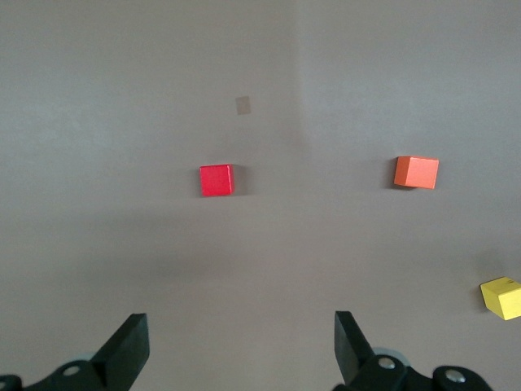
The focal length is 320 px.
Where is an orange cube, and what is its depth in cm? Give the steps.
Location: (416, 172)
Edges: (414, 187), (418, 156)
Apparent size = √((418 - 414)² + (187 - 156)²) = 31 px
Real size ≈ 5.0 cm
Distance = focal length × real size / apparent size = 320 × 5.0 / 31 = 51.6 cm
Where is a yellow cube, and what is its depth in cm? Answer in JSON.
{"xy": [501, 297], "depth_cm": 53.4}
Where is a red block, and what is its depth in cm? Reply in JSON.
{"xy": [216, 180], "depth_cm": 52.1}
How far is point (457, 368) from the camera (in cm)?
9.9
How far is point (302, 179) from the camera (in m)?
0.56
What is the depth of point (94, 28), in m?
0.53
